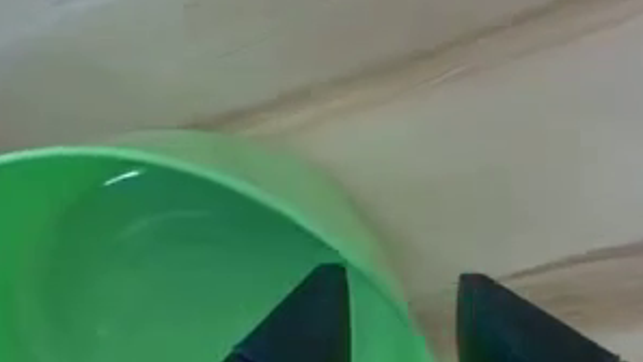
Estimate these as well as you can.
How far does the camera sit from point column 590, row 123? A rough figure will do.
Answer: 14 centimetres
What's the depth of point column 130, row 337 in this frame? A rough figure will do.
Answer: 17 centimetres
Along the viewing direction, how far away is point column 596, row 304? A rough figure will do.
Answer: 16 centimetres
Measure how far point column 130, row 337 and point column 596, row 304 are from each other. A rough figure will do.
Answer: 11 centimetres
What distance separates point column 188, row 54 from the camera? A rough figure will do.
Answer: 15 centimetres
